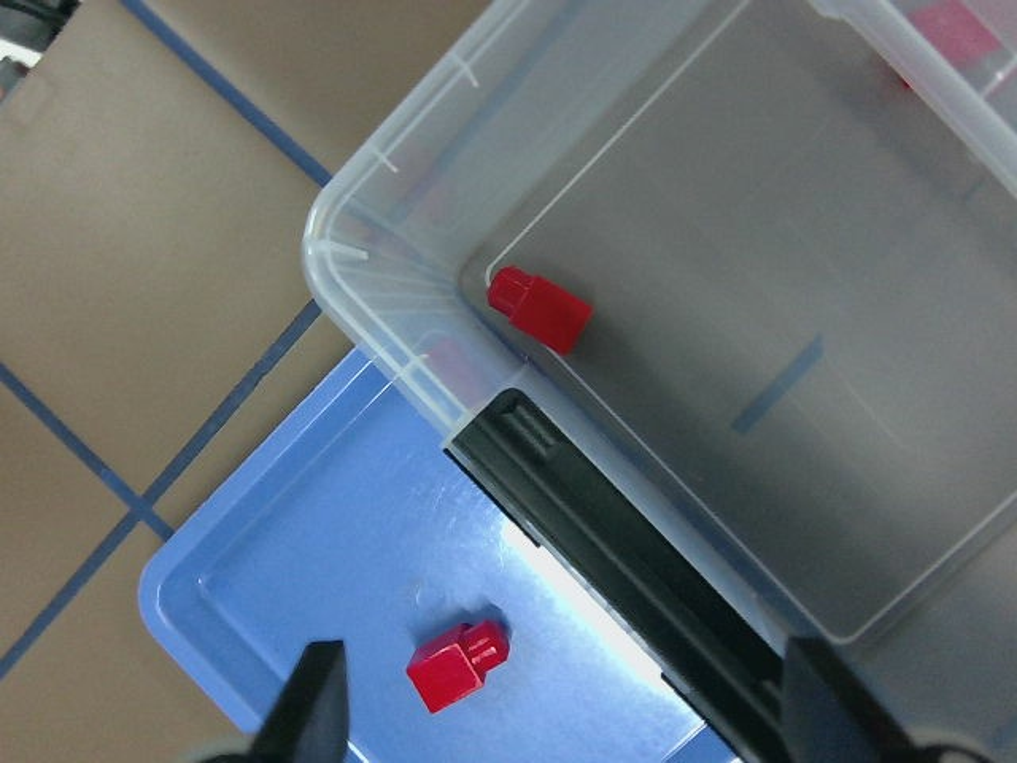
Q1. The length of the red block at <450, 666> is what? Roughly is fine.
A1. It's about 6 centimetres long.

Q2. How wide does the red block at <450, 666> measure? Roughly is fine.
A2. Around 4 centimetres, I'd say.

Q3. Range to the red block at <450, 666>? Roughly is fine.
A3. Looks like 43 centimetres.

